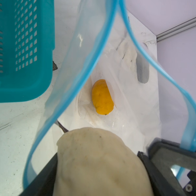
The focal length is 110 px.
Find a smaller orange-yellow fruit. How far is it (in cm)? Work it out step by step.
Pixel: (102, 96)
Edges: (95, 82), (107, 114)
Span in the image = √((107 − 95)² + (114 − 82)²) = 34 px
True span ≈ 8.3 cm
Depth = focal length × true span / span in the image = 110 × 8.3 / 34 = 26.9 cm
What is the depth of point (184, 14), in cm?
52.2
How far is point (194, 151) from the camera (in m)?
0.09
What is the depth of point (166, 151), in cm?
8.3
